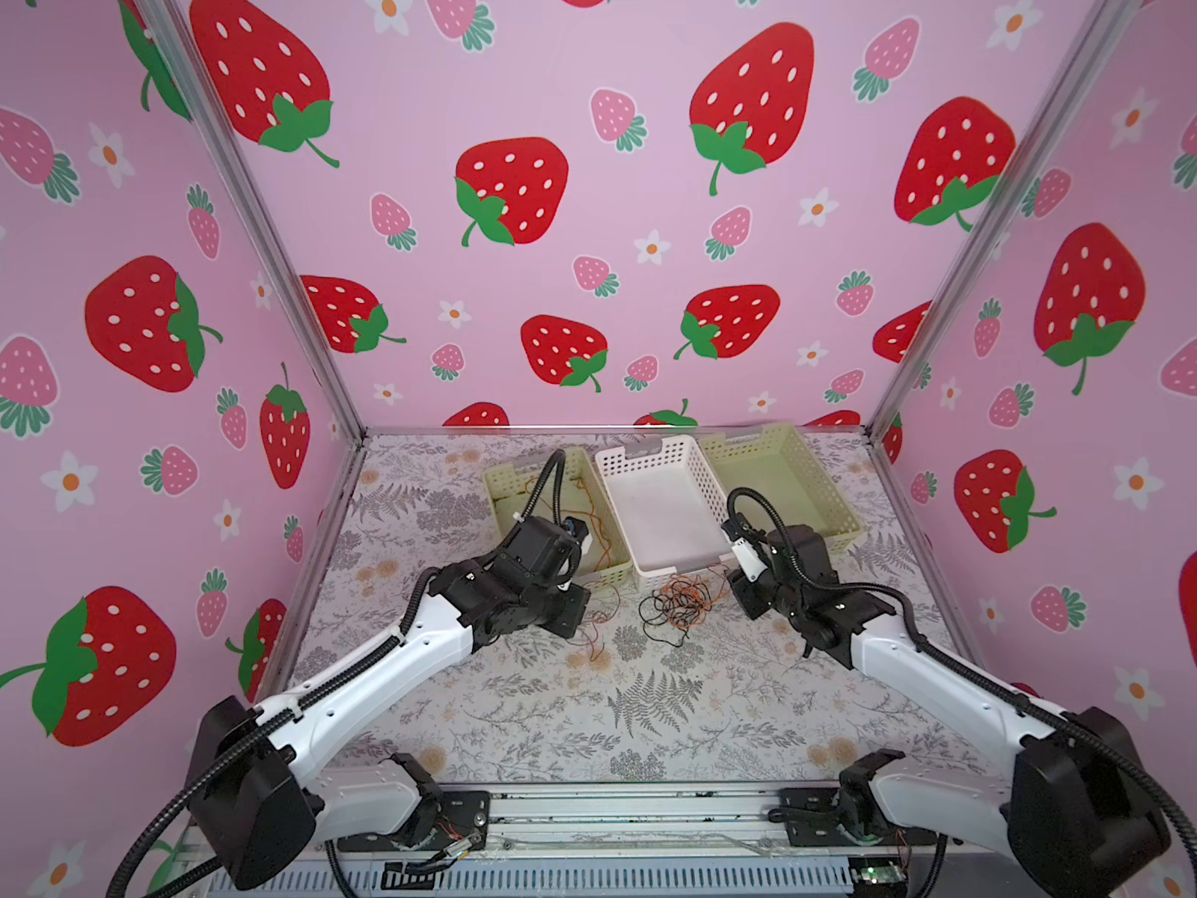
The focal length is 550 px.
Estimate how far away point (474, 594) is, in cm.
54.7
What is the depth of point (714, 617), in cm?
95.0
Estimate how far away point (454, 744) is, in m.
0.821
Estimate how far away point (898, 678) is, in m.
0.549
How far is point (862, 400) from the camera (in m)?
1.207
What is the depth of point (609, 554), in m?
0.993
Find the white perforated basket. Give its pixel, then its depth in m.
(671, 520), 1.140 m
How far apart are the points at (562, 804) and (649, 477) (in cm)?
61.7
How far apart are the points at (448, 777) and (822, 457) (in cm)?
94.7
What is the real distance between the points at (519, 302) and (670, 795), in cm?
86.5
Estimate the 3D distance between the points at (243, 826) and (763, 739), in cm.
68.6
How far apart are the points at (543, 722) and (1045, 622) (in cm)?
76.4
